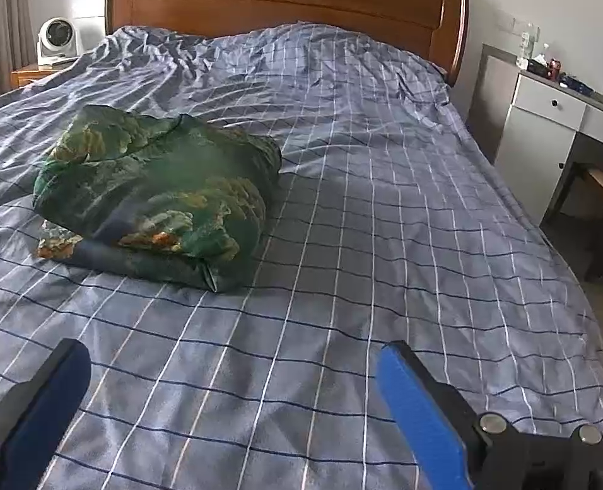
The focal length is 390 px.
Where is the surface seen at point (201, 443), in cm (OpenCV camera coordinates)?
(-7.6, 16.6, 28.1)

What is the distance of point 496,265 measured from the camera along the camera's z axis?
547 millimetres

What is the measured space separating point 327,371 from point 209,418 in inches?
4.89

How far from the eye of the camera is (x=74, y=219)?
377 millimetres

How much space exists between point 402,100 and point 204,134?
3.240 ft

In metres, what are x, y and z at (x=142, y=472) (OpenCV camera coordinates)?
(-0.115, 0.181, 0.244)

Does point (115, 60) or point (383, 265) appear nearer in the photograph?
point (383, 265)

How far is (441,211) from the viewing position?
67.0 centimetres

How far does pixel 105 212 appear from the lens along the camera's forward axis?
382 mm

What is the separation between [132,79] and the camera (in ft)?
3.68

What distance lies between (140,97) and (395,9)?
1315 mm

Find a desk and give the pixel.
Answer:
(568, 117)

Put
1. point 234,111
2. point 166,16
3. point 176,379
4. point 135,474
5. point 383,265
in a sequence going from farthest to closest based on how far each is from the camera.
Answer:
point 166,16, point 234,111, point 383,265, point 176,379, point 135,474

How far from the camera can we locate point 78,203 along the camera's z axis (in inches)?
14.72

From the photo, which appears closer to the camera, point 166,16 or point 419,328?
point 419,328

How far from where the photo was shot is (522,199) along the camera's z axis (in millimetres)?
1691

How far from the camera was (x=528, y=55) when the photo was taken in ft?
5.25

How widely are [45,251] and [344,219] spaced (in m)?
0.44
